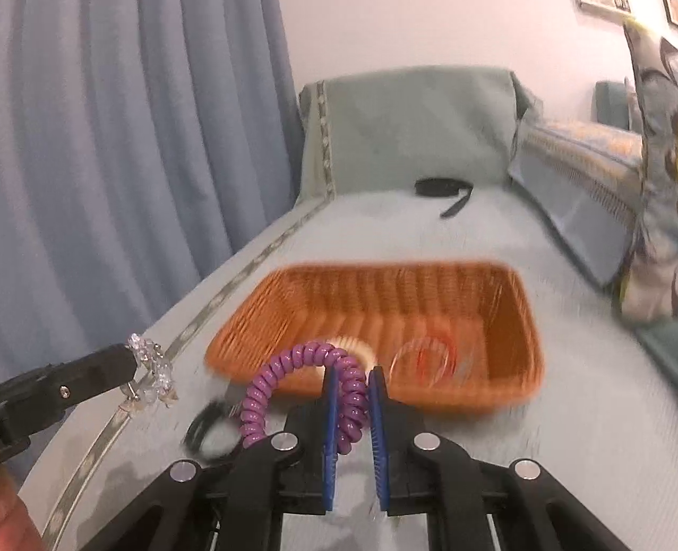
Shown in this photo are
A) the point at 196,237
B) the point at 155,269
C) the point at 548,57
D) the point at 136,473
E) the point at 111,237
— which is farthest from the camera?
the point at 548,57

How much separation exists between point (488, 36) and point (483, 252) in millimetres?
1017

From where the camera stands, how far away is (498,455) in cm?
20.1

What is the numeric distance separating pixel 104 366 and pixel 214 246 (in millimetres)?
730

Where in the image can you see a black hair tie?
[205,424]

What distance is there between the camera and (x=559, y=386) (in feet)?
0.80

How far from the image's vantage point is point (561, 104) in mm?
941

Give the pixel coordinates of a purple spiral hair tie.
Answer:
(271, 385)

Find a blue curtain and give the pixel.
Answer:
(91, 141)

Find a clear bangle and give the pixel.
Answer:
(425,359)

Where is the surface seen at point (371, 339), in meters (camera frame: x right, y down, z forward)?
(0.034, 0.067, 0.338)

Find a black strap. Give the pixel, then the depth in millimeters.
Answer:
(444, 191), 930 millimeters

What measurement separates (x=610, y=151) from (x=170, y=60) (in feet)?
3.11

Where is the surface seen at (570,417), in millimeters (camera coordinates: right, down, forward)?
(201, 120, 212)

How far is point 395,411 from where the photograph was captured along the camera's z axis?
0.09 m

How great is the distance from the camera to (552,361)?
27.5cm

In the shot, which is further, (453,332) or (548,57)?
(548,57)

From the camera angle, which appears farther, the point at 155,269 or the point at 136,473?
the point at 155,269

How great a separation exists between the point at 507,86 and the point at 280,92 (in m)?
0.84

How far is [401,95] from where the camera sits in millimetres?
999

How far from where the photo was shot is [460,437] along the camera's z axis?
225 millimetres

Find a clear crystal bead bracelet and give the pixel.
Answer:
[152,375]

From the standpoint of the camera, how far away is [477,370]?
270 mm
